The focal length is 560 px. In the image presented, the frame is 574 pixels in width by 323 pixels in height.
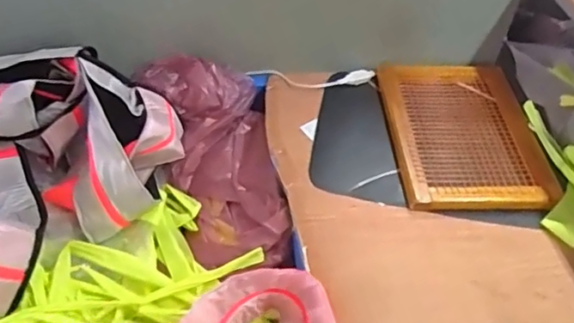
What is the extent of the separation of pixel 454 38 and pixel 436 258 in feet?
1.523

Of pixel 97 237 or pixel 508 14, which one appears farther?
pixel 508 14

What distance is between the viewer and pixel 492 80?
104.1cm

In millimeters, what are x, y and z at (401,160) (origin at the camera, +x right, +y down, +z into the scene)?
(183, -2, 892)

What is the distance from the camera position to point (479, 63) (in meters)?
1.071

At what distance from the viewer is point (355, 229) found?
0.814m

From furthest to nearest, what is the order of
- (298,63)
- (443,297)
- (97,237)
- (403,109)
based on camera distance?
(298,63) > (403,109) > (97,237) > (443,297)

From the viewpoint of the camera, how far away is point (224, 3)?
94.8 cm

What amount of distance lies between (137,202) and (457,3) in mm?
652

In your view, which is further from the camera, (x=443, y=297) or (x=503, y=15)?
(x=503, y=15)

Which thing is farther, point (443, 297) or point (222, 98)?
point (222, 98)

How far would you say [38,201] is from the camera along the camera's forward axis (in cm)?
86.8

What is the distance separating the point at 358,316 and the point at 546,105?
0.589 meters

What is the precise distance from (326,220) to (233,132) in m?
0.261

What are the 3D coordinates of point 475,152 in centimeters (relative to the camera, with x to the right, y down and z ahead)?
(30.7, -1.5, 91.0)

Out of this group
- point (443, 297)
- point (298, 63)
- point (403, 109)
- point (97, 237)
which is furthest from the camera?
point (298, 63)

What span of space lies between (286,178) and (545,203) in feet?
1.278

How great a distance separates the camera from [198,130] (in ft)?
3.221

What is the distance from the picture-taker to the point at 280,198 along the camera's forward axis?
0.860 metres

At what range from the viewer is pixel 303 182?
0.865 m

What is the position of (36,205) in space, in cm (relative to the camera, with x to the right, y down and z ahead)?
(-37.9, 6.7, 84.4)

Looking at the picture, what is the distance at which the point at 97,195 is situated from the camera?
83.5 cm

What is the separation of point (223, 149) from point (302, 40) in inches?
10.37
